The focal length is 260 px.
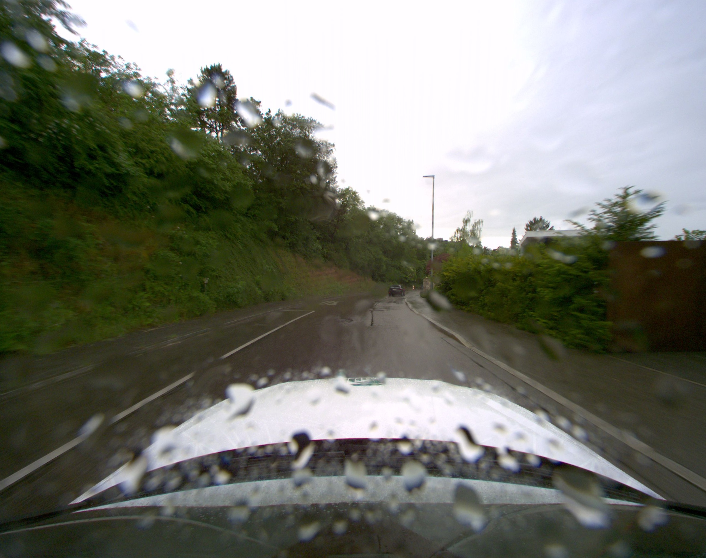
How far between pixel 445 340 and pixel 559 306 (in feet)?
8.47

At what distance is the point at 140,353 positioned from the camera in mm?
5436

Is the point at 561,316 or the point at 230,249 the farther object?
the point at 230,249

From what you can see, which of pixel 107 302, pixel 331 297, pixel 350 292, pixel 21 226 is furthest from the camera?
pixel 350 292

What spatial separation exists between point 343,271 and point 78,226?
30.7 m

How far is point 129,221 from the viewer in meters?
8.95

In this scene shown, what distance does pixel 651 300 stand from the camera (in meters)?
4.72

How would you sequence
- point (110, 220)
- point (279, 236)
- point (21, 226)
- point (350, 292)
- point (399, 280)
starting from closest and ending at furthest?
point (21, 226) → point (110, 220) → point (279, 236) → point (350, 292) → point (399, 280)

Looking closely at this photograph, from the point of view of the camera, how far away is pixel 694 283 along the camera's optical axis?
4.52m

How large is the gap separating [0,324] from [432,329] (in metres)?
9.28

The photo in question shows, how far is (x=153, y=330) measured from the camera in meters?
7.29

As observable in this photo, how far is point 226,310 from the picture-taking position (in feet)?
39.6

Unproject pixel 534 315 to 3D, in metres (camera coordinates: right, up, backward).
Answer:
(4.50, -0.96, -6.72)

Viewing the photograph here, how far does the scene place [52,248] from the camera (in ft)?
20.7

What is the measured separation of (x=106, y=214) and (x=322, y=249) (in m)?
27.2

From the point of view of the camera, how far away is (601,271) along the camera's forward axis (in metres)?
5.06

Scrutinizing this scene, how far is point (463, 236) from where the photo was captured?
45140 millimetres

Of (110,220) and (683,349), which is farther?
(110,220)

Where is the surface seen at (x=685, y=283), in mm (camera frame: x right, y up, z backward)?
(5674, -103, -4577)

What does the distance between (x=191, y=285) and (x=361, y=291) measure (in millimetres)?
32701

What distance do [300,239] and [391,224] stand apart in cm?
3674

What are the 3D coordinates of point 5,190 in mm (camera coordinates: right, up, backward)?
(-7867, 1927, -5899)

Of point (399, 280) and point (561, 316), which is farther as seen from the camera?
point (399, 280)
